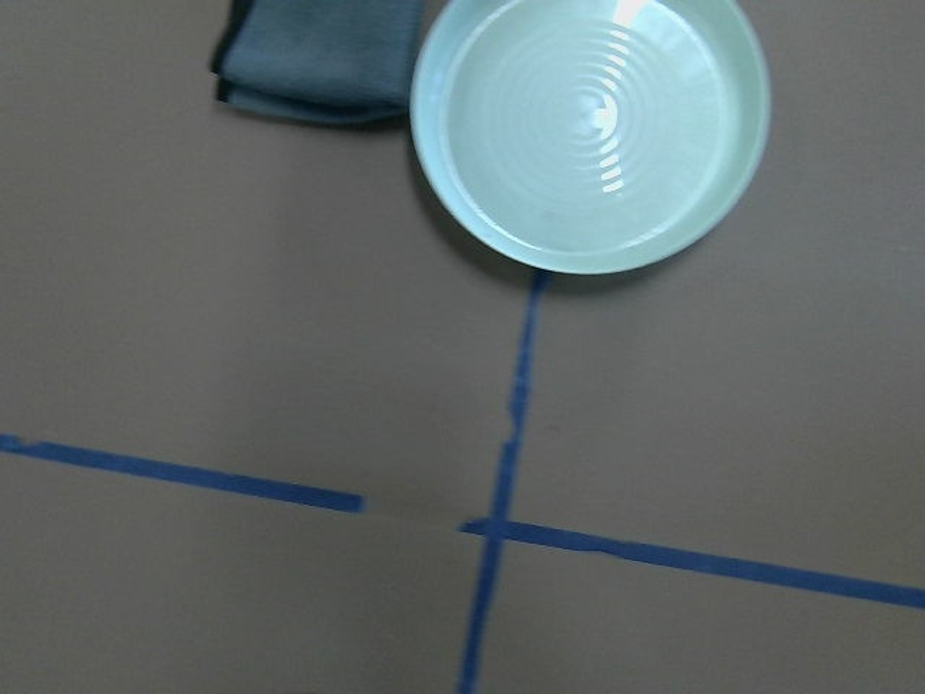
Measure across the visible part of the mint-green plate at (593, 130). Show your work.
Actual size ≈ 18.5 cm
Opposite edges: (414, 136), (766, 136)
Size in pixels = 766 − 414 = 352 px
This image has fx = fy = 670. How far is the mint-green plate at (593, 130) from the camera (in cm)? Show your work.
Depth = focal length × actual size ÷ size in pixels = 670 × 18.5 ÷ 352 = 35.2 cm
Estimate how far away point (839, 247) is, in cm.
36.1
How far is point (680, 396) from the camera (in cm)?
35.6
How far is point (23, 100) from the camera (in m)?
0.387
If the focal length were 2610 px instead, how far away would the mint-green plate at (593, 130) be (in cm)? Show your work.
Depth = focal length × actual size ÷ size in pixels = 2610 × 18.5 ÷ 352 = 137.2 cm
